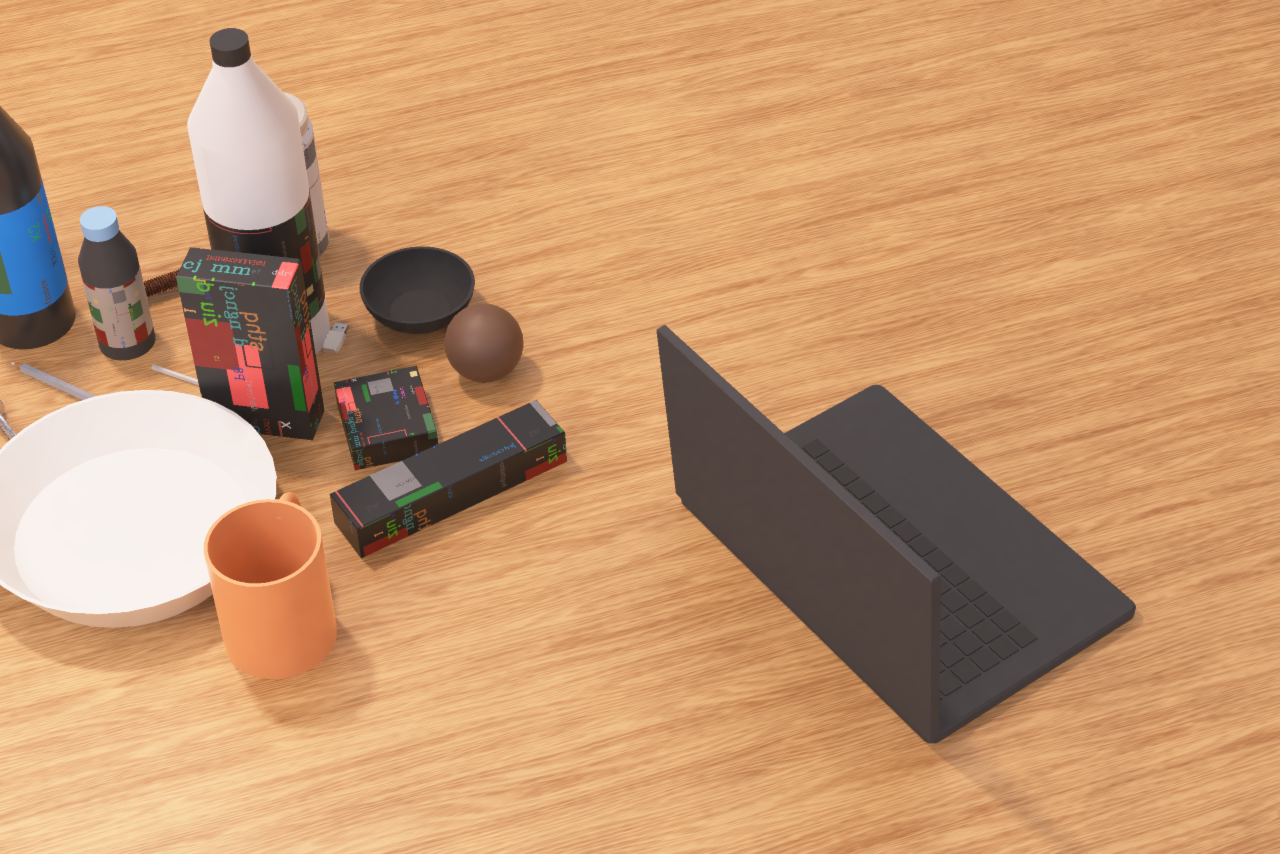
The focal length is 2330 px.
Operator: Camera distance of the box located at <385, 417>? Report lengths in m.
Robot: 1.91 m.
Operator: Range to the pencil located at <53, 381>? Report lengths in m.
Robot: 1.97 m.
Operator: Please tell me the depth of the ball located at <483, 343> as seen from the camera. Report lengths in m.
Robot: 1.93 m.
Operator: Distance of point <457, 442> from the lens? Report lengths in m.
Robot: 1.88 m.
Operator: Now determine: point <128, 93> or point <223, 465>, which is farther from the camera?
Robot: Point <128, 93>.
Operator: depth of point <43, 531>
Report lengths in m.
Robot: 1.86 m.
